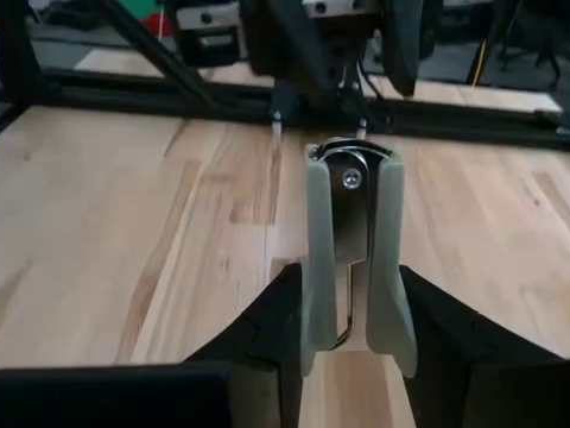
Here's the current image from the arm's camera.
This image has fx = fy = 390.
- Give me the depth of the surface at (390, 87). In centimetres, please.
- Around 57.8 cm
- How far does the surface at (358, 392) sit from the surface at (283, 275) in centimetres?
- Around 19.2 cm
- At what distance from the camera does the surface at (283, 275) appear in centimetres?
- Around 9.8 cm
